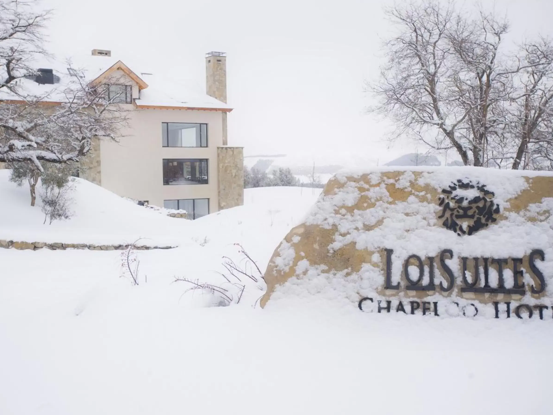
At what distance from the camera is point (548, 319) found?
4.26 metres

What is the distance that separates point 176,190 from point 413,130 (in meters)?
15.6

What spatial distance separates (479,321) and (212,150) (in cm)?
2642

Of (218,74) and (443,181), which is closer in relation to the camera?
(443,181)

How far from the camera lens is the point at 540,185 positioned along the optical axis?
4.65m

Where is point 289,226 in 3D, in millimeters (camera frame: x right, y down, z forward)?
(362, 522, 12956)

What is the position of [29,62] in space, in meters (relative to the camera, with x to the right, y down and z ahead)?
(-7.70, -4.53, 14.32)

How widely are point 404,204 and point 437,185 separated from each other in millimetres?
367

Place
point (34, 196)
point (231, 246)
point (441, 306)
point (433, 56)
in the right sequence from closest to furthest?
point (441, 306) < point (231, 246) < point (34, 196) < point (433, 56)

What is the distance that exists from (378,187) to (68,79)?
84.4 ft

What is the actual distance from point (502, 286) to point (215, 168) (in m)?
26.6

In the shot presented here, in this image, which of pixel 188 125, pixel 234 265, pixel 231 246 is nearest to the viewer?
pixel 234 265

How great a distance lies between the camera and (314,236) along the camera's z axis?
470 centimetres

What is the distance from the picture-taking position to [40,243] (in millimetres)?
9786

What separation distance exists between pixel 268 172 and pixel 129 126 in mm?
28127

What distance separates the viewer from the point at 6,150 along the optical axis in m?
11.5

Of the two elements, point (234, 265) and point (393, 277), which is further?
point (234, 265)

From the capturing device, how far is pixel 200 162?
2973 centimetres

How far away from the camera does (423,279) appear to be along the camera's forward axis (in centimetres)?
446

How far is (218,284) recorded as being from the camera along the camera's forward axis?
551cm

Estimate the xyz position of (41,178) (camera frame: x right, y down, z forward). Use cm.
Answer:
(-720, -90, 1407)

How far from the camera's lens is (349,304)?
4425mm

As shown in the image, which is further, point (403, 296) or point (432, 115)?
point (432, 115)
